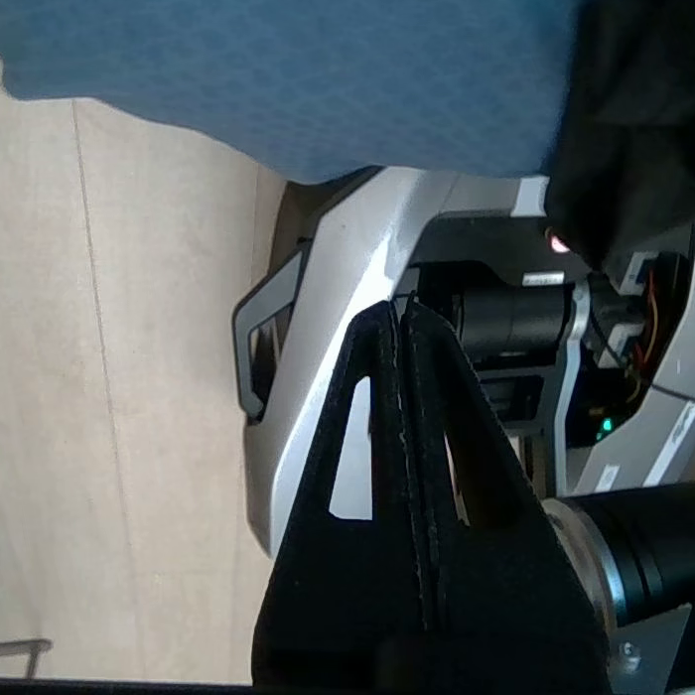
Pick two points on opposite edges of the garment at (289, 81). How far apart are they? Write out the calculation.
Real size ≈ 16.1 cm
Edges: (4, 81), (564, 81)
Size in pixels = 564 - 4 = 560 px
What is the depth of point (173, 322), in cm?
87.9
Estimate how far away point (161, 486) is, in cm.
108.9
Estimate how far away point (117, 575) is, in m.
1.237
